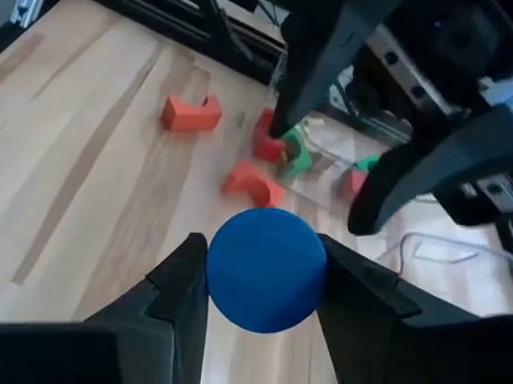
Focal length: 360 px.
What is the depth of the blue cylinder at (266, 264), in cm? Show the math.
Real size ~ 3.0 cm
Endpoints: (266, 209), (266, 332)
Apparent size = 332 - 209 = 123 px
Depth = focal length * real size / apparent size = 360 * 3.0 / 123 = 8.8 cm
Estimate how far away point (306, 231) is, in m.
0.09
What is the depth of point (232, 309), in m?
0.09
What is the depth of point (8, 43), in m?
0.39
